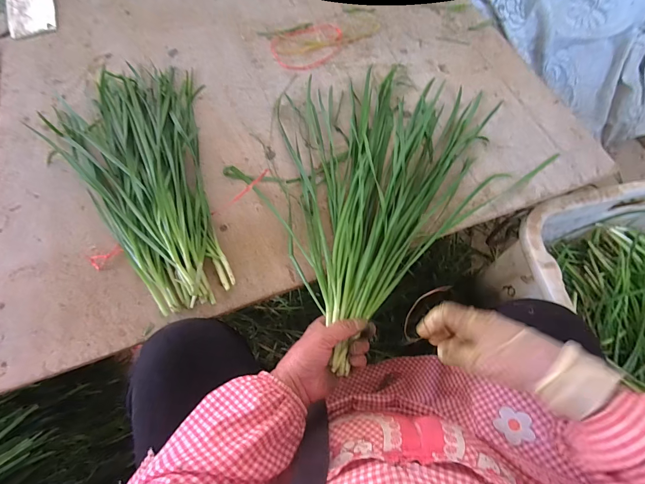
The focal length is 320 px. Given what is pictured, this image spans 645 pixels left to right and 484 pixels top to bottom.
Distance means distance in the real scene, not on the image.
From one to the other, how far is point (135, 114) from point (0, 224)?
0.828ft

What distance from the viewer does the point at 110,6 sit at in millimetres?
670

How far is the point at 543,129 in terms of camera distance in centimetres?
52.0

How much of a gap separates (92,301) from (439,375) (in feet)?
1.569

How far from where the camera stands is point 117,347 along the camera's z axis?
409 mm

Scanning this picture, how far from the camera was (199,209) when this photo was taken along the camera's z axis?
463mm

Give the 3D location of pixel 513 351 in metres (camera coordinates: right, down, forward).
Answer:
(0.169, 0.097, 0.285)

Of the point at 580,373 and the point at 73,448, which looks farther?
the point at 73,448

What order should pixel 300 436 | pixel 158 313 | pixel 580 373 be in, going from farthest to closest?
pixel 158 313
pixel 300 436
pixel 580 373

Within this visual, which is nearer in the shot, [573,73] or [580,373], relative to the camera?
[580,373]

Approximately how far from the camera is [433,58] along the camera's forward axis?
1.938 ft

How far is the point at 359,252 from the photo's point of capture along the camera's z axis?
1.358 ft

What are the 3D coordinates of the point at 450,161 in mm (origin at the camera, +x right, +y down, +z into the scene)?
(196, -123, 493)

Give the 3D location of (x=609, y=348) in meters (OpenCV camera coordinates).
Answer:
(0.466, 0.172, 0.524)

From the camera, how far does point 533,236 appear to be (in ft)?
1.539

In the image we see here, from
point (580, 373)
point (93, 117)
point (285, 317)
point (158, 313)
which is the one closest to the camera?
point (580, 373)

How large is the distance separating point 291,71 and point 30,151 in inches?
17.86

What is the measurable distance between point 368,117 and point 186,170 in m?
0.303

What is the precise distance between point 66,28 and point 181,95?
0.333m

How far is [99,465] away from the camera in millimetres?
577

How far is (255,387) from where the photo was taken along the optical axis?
32.1cm

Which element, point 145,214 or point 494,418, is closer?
point 494,418

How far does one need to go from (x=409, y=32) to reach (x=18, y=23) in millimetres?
774
